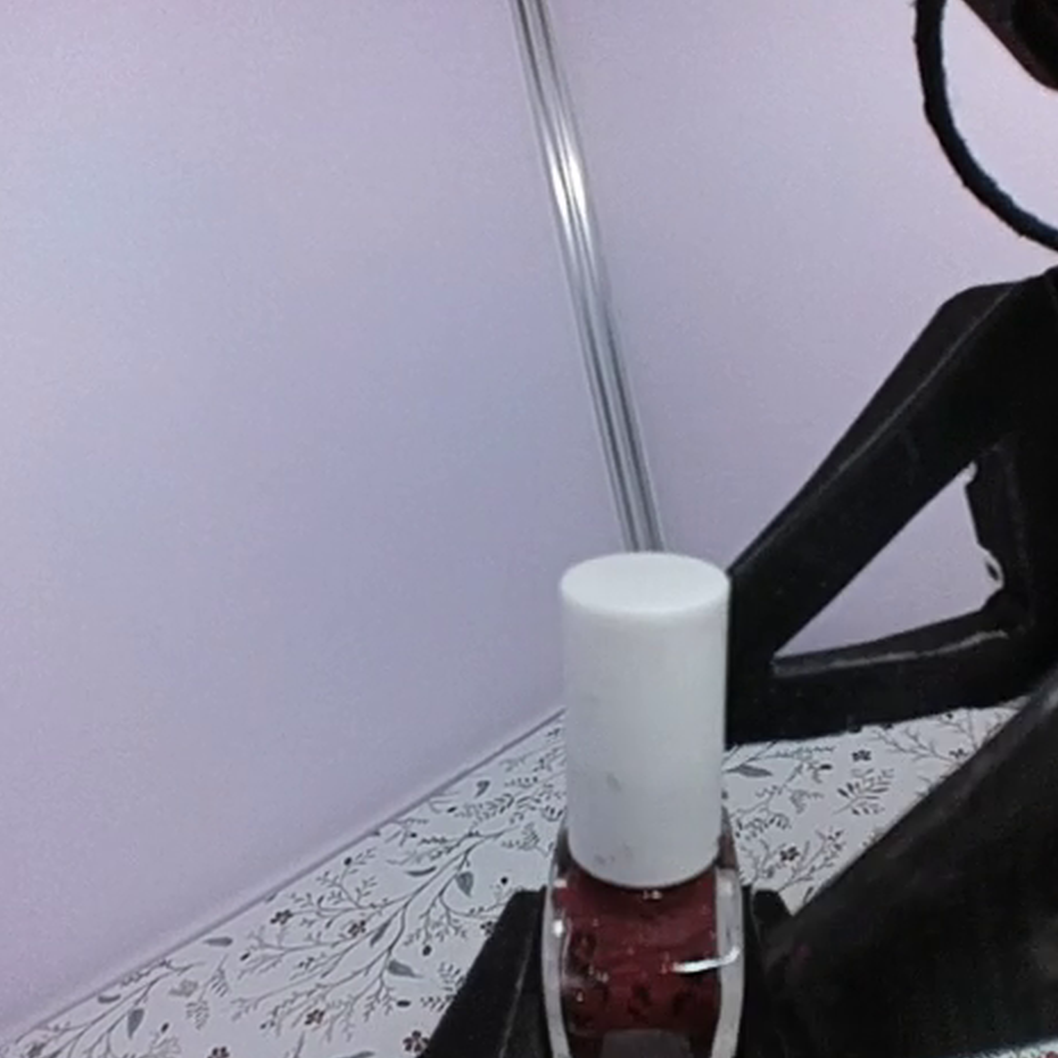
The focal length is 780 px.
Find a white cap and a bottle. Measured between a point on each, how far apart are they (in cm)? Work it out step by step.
White cap: pixel (645, 615), depth ~ 6.4 cm
Bottle: pixel (645, 911), depth ~ 7.1 cm
Difference across the image ~ 3.1 cm
Depth difference = 7.1 - 6.4 = 0.7 cm
Straight-line distance = sqrt(difference across the image**2 + depth difference**2) = sqrt(3.1**2 + 0.7**2) = 3.2 cm
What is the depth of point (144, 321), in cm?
49.5
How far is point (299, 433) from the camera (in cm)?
59.8
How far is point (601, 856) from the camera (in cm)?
7.1
